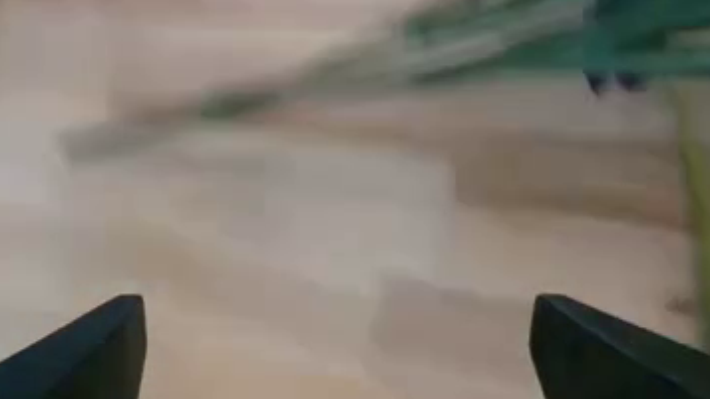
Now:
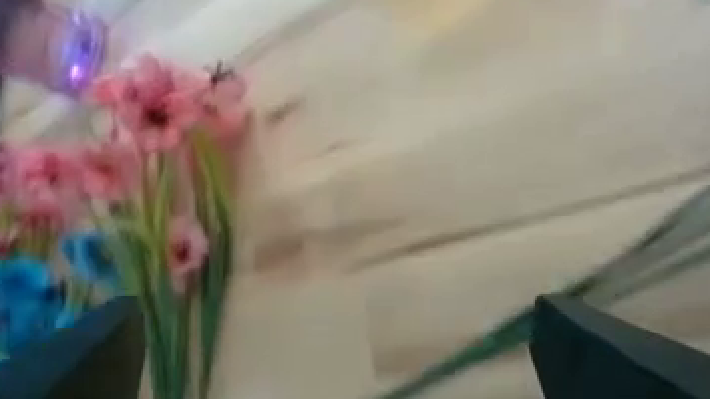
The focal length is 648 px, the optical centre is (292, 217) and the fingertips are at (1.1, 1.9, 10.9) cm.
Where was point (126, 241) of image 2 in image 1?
out of view
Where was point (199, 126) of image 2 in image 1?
out of view
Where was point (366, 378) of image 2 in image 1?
[100, 110]
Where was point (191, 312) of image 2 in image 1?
out of view
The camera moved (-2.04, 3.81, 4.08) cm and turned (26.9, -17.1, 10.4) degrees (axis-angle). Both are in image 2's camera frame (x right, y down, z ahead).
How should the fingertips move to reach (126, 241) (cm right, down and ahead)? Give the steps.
Match in image 1: out of view, so can't triangulate
Estimated depth: about 33.7 cm
Right of the camera = (x - centre x) * depth / focal length = (126 - 292) * 33.7 / 648 = -8.6 cm
Down from the camera = (y - centre y) * depth / focal length = (241 - 217) * 33.7 / 648 = 1.2 cm
Offset = (right, down, depth) - fingertips = (-8.6, 1.2, 33.7) - (1.1, 1.9, 10.9) = (-9.7, -0.7, 22.8) cm
Between the fingers? no
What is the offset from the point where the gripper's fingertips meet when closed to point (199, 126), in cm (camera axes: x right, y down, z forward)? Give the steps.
Match in image 1: out of view, so can't triangulate
Estimated depth: about 32.2 cm
Right of the camera = (x - centre x) * depth / focal length = (199 - 292) * 32.2 / 648 = -4.6 cm
Down from the camera = (y - centre y) * depth / focal length = (126 - 217) * 32.2 / 648 = -4.5 cm
Offset = (right, down, depth) - fingertips = (-4.6, -4.5, 32.2) - (1.1, 1.9, 10.9) = (-5.7, -6.4, 21.3) cm
Between the fingers? no
